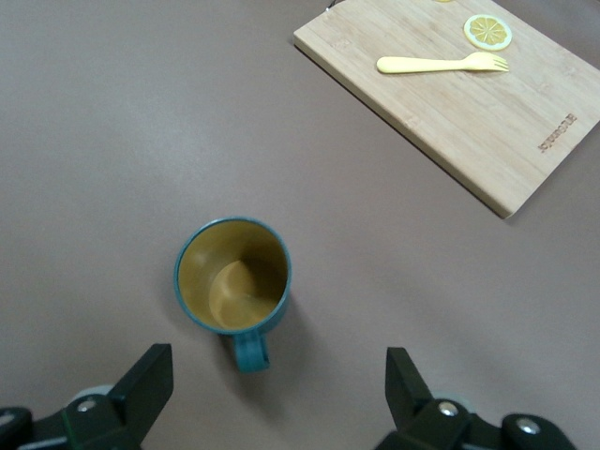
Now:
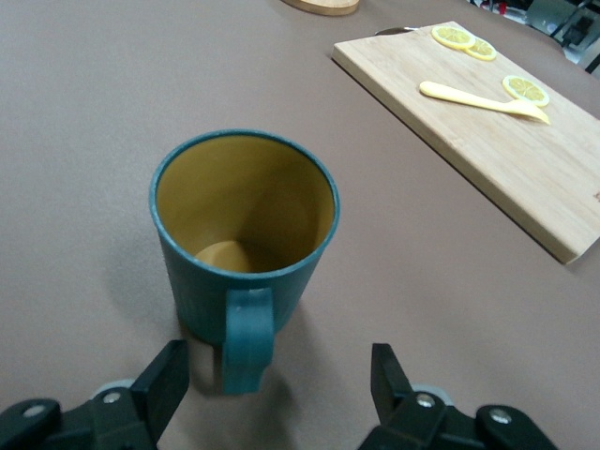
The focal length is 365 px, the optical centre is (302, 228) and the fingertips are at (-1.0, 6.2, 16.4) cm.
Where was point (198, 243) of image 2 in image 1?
[213, 272]
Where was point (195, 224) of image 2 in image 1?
[207, 267]
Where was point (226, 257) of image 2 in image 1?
[235, 275]
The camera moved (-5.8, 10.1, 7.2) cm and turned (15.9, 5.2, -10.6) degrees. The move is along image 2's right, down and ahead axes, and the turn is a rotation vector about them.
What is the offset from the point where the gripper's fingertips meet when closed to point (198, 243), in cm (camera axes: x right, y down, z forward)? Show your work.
In image 1: (213, 272)
Lens distortion: small
Without the rotation = (213, 272) rotated by (-15.9, -5.2, 10.6) degrees = (152, 361)
Disparity in y = 361 - 243 = 118 px
Pixels from centre = 361 - 228 = 133 px
Depth = (focal length * move down - pixels from centre * move ahead) / disparity = (365 * 10.1 - 133 * 7.2) / 118 = (3686.5 - 957.6) / 118 = 2728.9 / 118 = 23.1 cm
Right of the camera = (x - centre x) * depth / focal length = (198 - 302) * 23.1 / 365 = -6.6 cm
Down from the camera = (y - centre y) * depth / focal length = (243 - 228) * 23.1 / 365 = 0.9 cm
From the fingertips = (right, down, depth) - fingertips = (-6.6, 0.9, 23.1) - (-1.0, 6.2, 16.4) = (-5.6, -5.3, 6.7) cm
Would the fingertips close on that exact spot? no
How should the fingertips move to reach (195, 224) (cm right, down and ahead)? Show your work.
In image 1: (207, 267)
Lens distortion: small
Without the rotation = (207, 267) rotated by (-15.9, -5.2, 10.6) degrees = (147, 354)
Disparity in y = 354 - 224 = 130 px
Pixels from centre = 354 - 228 = 126 px
Depth = (focal length * move down - pixels from centre * move ahead) / disparity = (365 * 10.1 - 126 * 7.2) / 130 = (3686.5 - 907.2) / 130 = 2779.3 / 130 = 21.4 cm
Right of the camera = (x - centre x) * depth / focal length = (195 - 302) * 21.4 / 365 = -6.3 cm
Down from the camera = (y - centre y) * depth / focal length = (224 - 228) * 21.4 / 365 = -0.2 cm
From the fingertips = (right, down, depth) - fingertips = (-6.3, -0.2, 21.4) - (-1.0, 6.2, 16.4) = (-5.3, -6.4, 5.0) cm
Would the fingertips close on that exact spot? no
